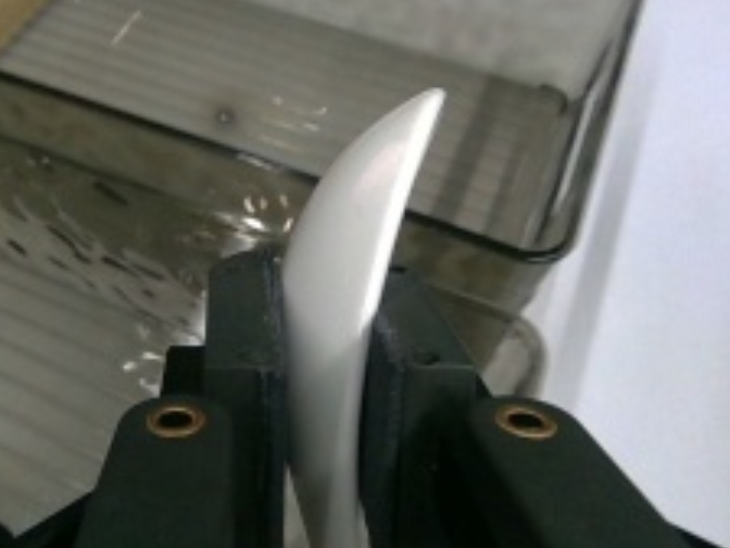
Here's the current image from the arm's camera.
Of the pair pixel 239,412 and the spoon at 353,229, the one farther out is the spoon at 353,229.
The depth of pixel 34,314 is 23 centimetres.
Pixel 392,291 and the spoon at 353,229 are 1 centimetre apart.
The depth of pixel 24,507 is 20 centimetres.
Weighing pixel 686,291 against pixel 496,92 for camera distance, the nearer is pixel 686,291.
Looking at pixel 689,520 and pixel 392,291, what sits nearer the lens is pixel 392,291.
